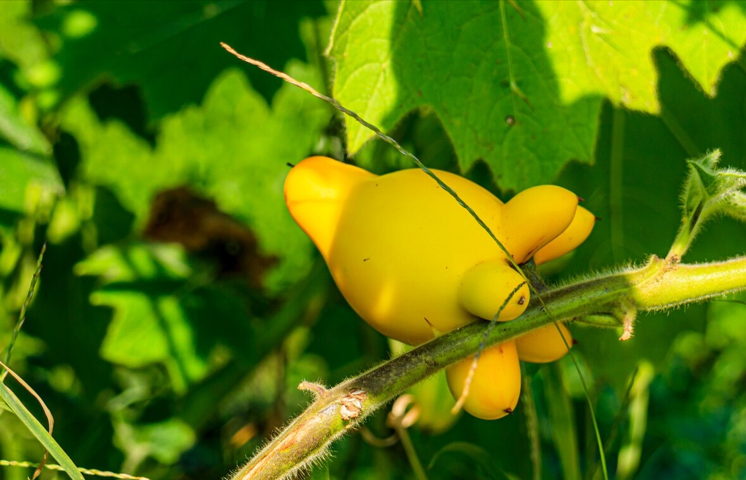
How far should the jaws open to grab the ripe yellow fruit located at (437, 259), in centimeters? around 3.3 cm
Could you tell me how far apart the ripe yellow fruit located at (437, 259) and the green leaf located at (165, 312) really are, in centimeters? around 13.5 cm
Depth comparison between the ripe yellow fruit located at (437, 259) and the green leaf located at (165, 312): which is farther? the green leaf
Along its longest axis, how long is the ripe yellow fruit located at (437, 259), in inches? around 2.4 in
